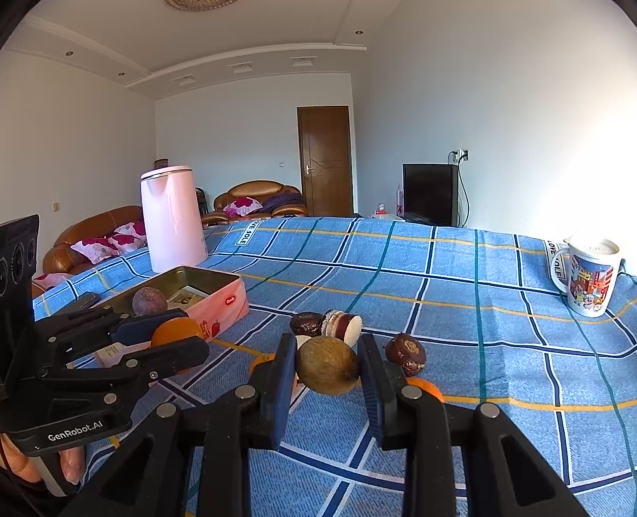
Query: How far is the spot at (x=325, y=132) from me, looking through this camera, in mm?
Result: 4183 mm.
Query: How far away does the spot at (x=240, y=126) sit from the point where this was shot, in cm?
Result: 389.5 cm.
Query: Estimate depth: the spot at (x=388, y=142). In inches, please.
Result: 110.8 in.
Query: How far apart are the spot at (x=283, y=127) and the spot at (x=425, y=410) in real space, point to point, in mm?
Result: 4595 mm.
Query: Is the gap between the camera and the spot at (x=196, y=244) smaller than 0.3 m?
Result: Nope.
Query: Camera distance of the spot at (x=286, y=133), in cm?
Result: 406.4 cm.
